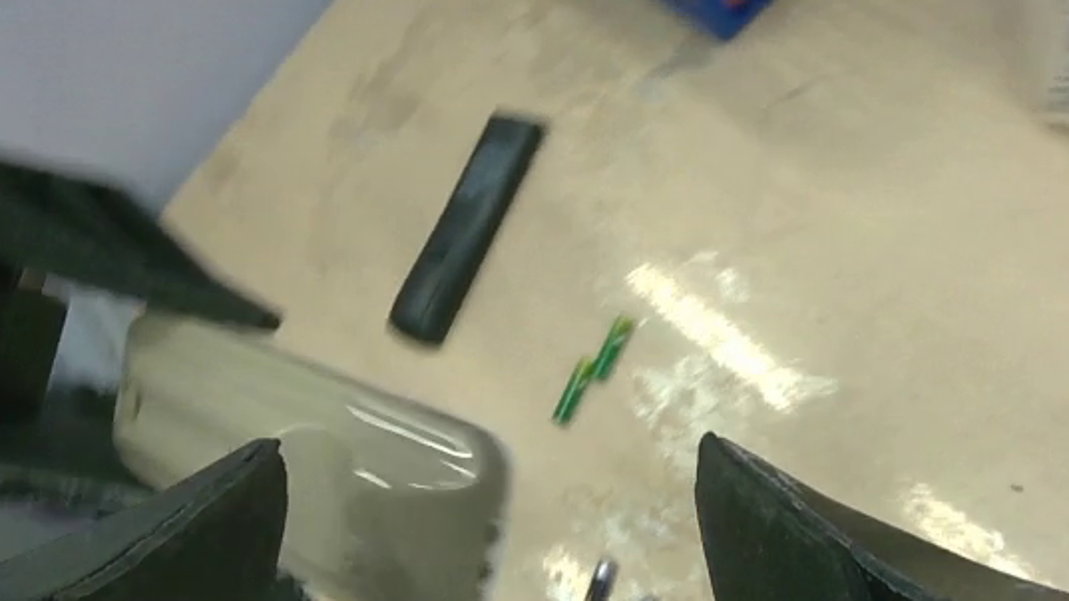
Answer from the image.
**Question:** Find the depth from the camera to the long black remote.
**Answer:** 550 millimetres

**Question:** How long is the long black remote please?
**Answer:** 175 millimetres

